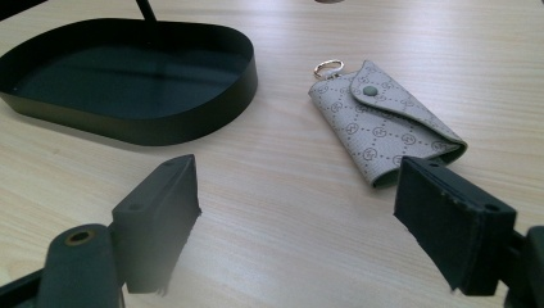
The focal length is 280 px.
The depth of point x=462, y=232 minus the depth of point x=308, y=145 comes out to -0.144 metres.
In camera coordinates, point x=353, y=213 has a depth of 0.169 metres.
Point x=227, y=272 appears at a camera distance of 0.153 metres.
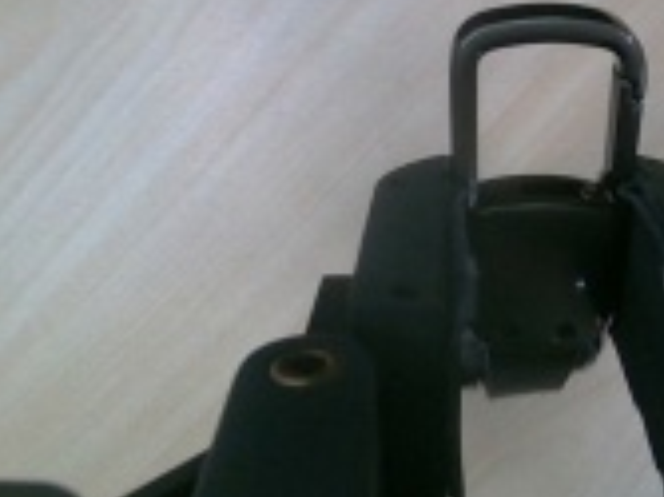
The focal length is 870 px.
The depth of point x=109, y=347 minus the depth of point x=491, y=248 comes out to 0.135 metres.
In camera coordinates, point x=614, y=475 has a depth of 0.228 metres.
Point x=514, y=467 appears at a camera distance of 0.230 metres.
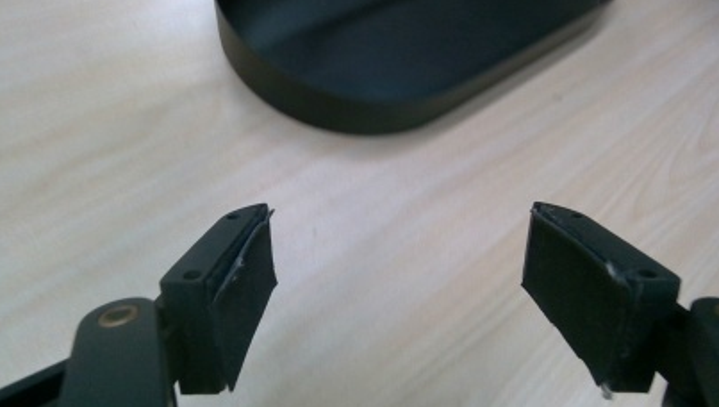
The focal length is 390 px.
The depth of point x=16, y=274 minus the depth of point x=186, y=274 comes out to 0.074 metres.
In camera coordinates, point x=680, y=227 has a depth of 0.211 metres.
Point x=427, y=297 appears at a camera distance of 0.169 metres.
